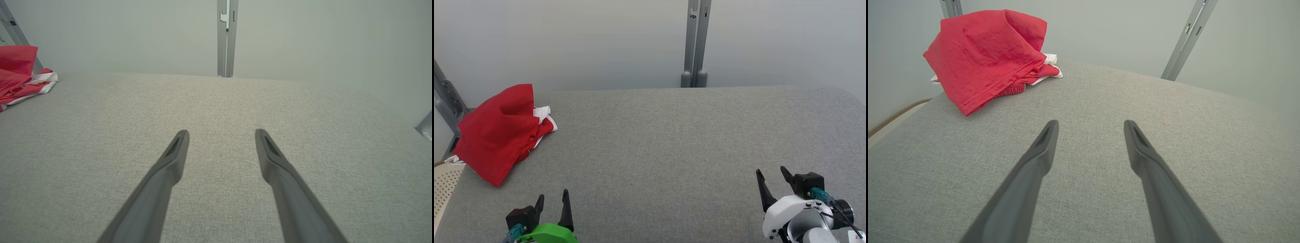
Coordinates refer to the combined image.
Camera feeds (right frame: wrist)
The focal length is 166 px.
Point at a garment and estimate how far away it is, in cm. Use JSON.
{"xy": [986, 57], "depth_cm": 26.8}
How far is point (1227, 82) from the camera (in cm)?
77.1
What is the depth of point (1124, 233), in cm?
17.9
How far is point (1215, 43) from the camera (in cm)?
68.5
